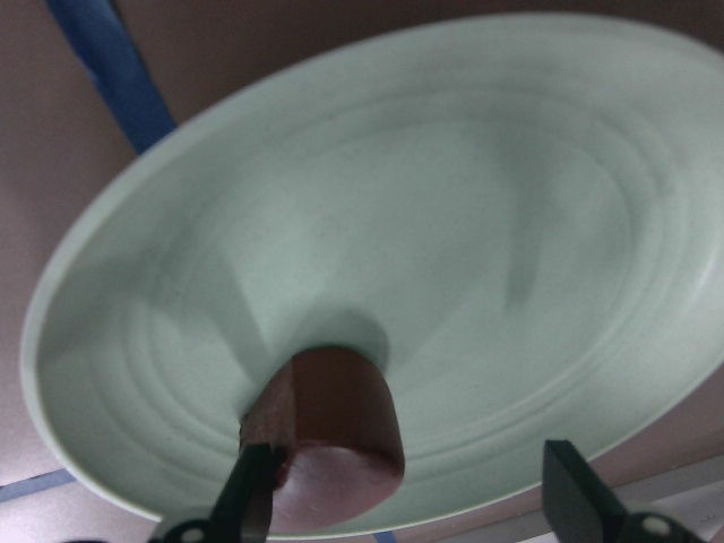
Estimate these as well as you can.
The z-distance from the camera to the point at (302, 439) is 5 inches.
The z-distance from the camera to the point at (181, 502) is 7 inches.
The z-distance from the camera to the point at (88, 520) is 8 inches.
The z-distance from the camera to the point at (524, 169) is 5 inches.
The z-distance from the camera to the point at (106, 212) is 3 inches.
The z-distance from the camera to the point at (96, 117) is 4 inches.
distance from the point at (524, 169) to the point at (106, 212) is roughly 4 inches
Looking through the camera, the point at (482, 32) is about 3 inches away.
